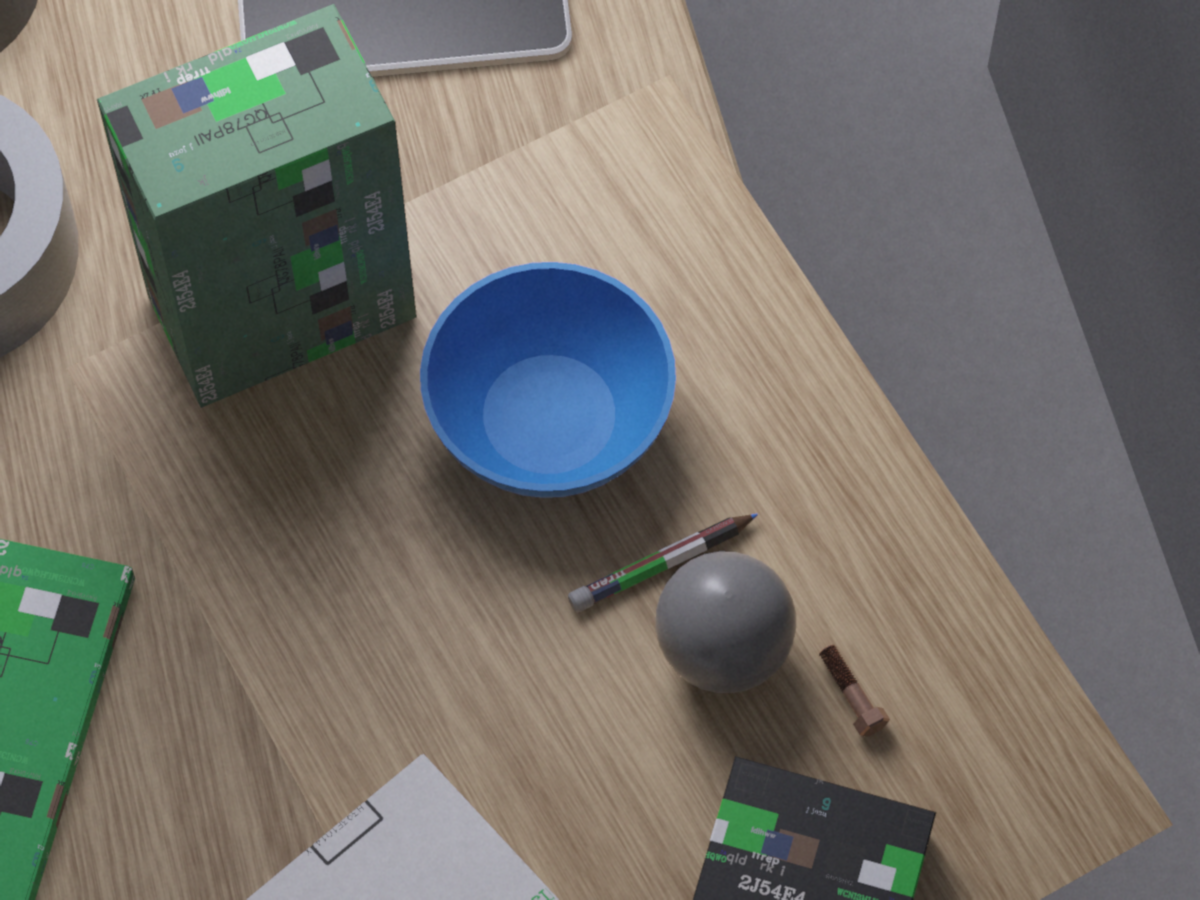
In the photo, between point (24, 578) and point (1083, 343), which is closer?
point (24, 578)

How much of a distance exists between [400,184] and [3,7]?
0.25 meters

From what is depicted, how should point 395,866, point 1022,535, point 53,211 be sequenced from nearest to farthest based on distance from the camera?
1. point 395,866
2. point 53,211
3. point 1022,535

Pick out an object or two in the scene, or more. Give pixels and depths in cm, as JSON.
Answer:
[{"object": "pencil", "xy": [658, 562], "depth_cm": 139.3}, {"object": "bowl", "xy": [547, 378], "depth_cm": 143.4}]

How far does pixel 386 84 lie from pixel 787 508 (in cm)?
26.9

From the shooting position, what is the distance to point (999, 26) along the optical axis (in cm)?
237.9

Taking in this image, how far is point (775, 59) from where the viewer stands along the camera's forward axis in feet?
8.01

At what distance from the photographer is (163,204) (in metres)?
1.29

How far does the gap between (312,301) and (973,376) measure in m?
1.01

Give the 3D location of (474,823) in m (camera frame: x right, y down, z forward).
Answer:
(-0.050, 0.148, 1.341)

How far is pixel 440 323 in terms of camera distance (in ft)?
4.60

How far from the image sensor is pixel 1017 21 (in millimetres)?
2327

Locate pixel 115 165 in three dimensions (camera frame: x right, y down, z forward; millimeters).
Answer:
(-193, -113, 1346)

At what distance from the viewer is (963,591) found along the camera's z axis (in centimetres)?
139.6

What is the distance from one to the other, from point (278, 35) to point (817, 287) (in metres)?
1.08

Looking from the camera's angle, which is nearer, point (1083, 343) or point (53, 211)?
point (53, 211)

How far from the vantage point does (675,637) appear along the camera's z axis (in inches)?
52.78

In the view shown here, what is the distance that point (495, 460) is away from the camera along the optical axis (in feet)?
4.64
